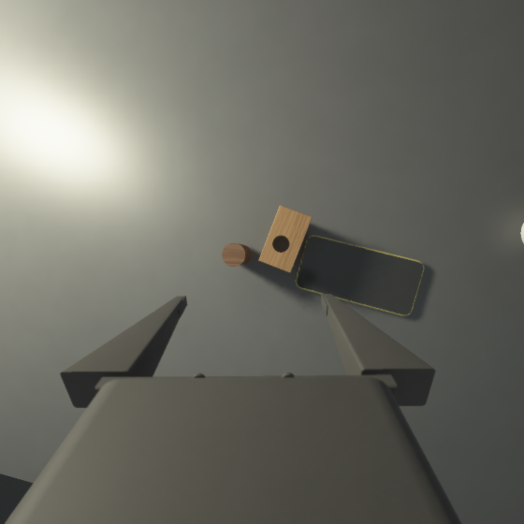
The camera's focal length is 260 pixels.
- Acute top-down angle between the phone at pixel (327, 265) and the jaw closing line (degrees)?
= 16
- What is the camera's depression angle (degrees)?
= 83
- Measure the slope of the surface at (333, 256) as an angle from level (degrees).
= 0
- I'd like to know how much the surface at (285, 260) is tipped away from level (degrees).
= 0
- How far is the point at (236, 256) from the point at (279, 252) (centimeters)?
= 5.6
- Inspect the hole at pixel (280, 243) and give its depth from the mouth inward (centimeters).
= 2.5
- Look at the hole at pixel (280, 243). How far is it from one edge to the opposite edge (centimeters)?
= 2.0
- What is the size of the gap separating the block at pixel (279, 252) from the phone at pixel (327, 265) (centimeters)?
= 0.5
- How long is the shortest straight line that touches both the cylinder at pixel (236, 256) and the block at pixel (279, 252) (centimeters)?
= 1.6
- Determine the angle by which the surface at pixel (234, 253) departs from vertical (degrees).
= 90
